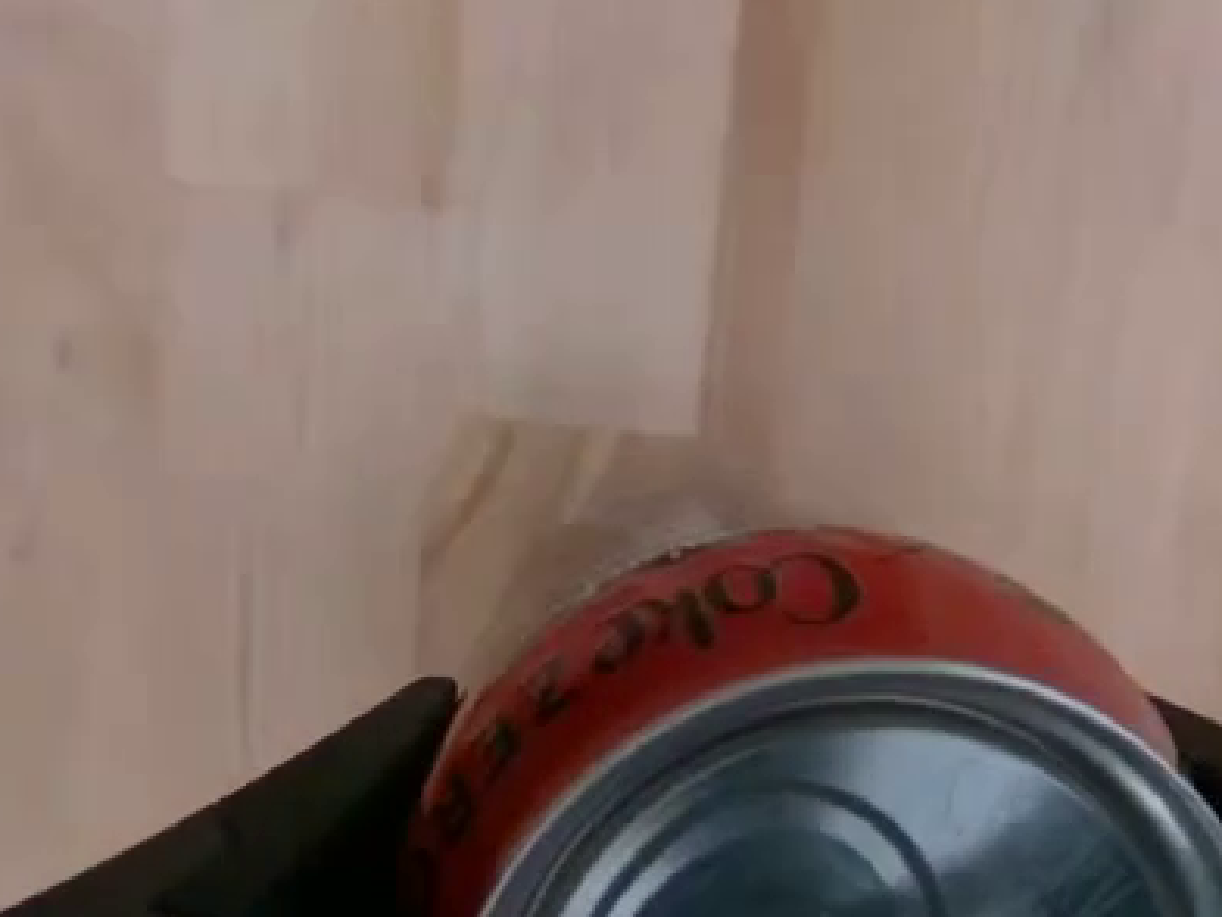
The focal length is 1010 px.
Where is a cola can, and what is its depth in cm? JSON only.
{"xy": [824, 862], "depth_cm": 6.8}
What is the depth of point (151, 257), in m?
0.167
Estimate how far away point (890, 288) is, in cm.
18.1
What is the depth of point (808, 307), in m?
0.180
